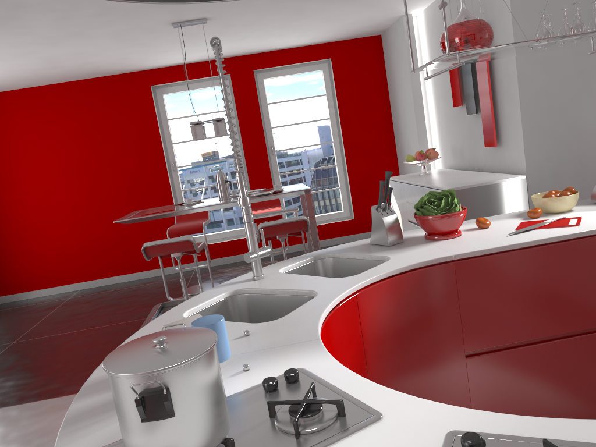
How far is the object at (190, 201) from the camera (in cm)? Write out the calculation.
Opposite edges: (181, 203), (201, 201)
Actual size ≈ 19.7 cm
Size in pixels = √((201 − 181)² + (203 − 201)²) = 20 px
Focal length ≈ 520 px
Depth = focal length × actual size ÷ size in pixels = 520 × 19.7 ÷ 20 = 512.2 cm
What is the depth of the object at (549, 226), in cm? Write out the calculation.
Opposite edges: (517, 226), (581, 221)
Actual size ≈ 27.2 cm
Size in pixels = √((581 − 517)² + (226 − 221)²) = 64 px
Depth = focal length × actual size ÷ size in pixels = 520 × 27.2 ÷ 64 = 221.0 cm
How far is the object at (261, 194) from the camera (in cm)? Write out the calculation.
Opposite edges: (248, 195), (271, 191)
Actual size ≈ 20.9 cm
Size in pixels = √((271 − 248)² + (195 − 191)²) = 23 px
Depth = focal length × actual size ÷ size in pixels = 520 × 20.9 ÷ 23 = 472.5 cm
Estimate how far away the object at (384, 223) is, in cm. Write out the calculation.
Opposite edges: (389, 206), (389, 246)
Actual size ≈ 18.0 cm
Size in pixels = 246 − 206 = 40 px
Depth = focal length × actual size ÷ size in pixels = 520 × 18.0 ÷ 40 = 234.0 cm
